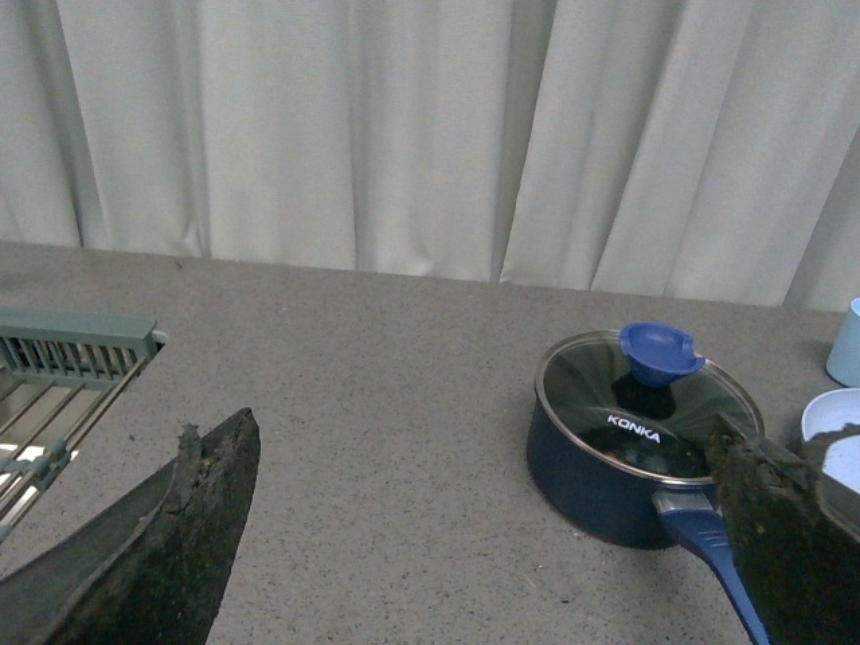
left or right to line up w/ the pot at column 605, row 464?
right
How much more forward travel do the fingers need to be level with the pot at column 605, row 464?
approx. 18.6 cm
